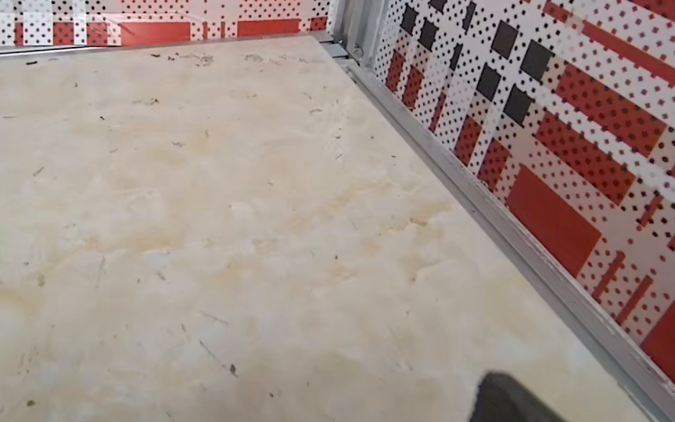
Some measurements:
Input: Check: pixel (633, 259) nearer than 200 mm to camera?
Output: no
Input: Check: pixel (199, 100) nearer than 1000 mm to camera?
Output: yes
Input: Check: pixel (490, 196) nearer than 300 mm to camera?
Output: no
Input: Check: pixel (29, 375) nearer than 320 mm to camera?
Output: yes
